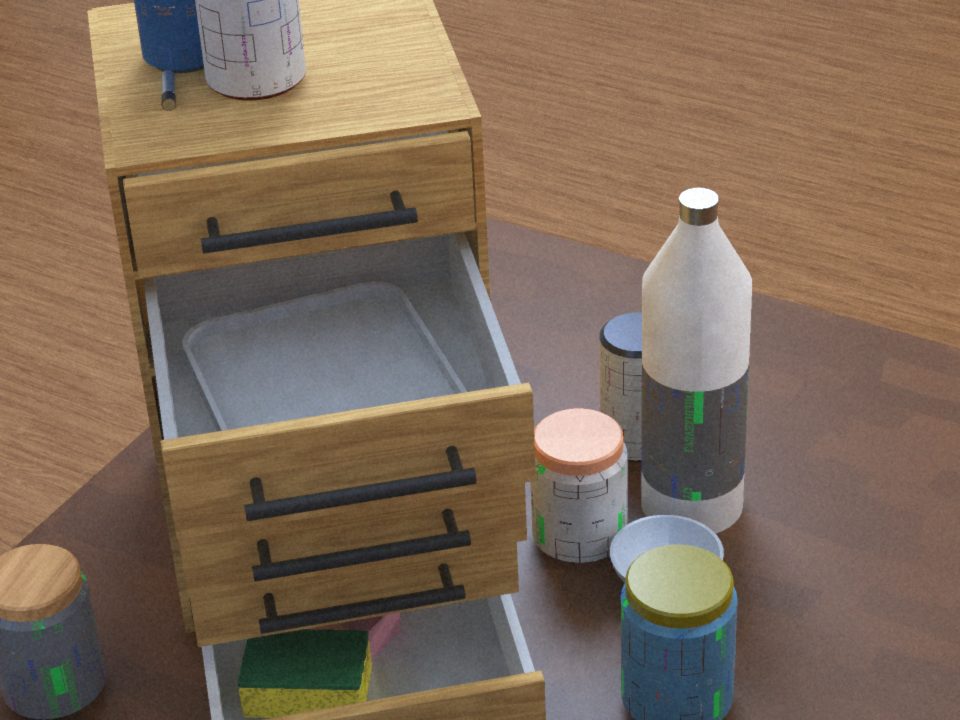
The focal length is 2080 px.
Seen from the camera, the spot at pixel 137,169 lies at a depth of 1.44 m.
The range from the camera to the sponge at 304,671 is 1.59 m.
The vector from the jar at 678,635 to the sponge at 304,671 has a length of 0.29 m.
